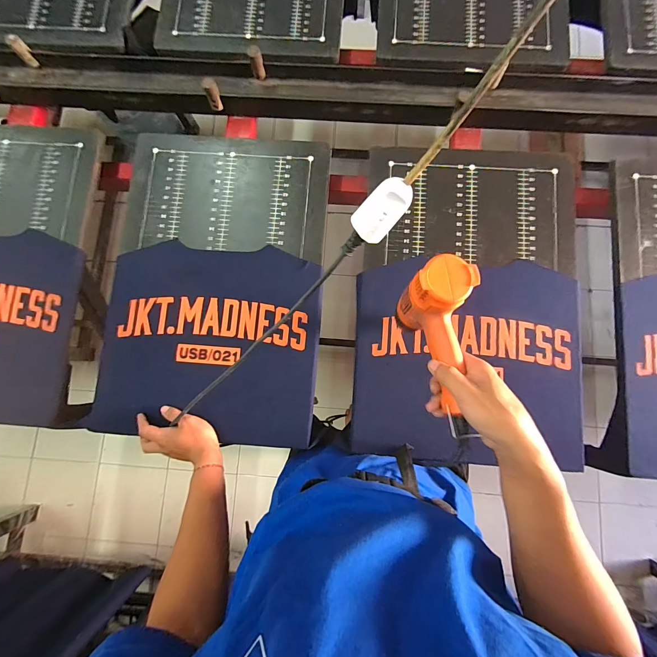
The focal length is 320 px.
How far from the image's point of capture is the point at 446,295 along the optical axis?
0.356 metres

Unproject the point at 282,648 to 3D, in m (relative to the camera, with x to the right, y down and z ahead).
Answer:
(-0.031, 0.213, 0.212)

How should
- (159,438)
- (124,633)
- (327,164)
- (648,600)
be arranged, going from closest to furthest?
(124,633) → (159,438) → (327,164) → (648,600)

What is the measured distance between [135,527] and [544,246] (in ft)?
6.329

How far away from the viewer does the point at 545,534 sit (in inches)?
12.31

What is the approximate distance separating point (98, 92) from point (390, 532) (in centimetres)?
100.2

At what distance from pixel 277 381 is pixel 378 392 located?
0.188 meters

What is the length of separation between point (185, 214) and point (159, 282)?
149 millimetres

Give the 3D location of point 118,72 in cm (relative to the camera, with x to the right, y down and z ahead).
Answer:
(-45.5, -55.6, 69.3)

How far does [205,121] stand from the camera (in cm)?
166.4

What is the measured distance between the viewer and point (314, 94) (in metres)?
0.666

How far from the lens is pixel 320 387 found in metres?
1.454

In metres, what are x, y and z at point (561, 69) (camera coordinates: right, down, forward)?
(0.510, -0.565, 0.681)

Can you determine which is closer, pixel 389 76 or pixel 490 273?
pixel 490 273

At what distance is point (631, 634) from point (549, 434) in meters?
0.304

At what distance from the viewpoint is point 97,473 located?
1.518 m

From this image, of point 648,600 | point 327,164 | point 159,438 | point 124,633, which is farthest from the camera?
point 648,600

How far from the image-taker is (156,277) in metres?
0.621

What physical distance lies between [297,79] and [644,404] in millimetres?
921

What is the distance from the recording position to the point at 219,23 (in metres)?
0.702

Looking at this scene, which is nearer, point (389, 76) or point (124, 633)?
point (124, 633)

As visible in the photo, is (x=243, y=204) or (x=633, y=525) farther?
(x=633, y=525)

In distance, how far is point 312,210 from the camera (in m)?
0.628
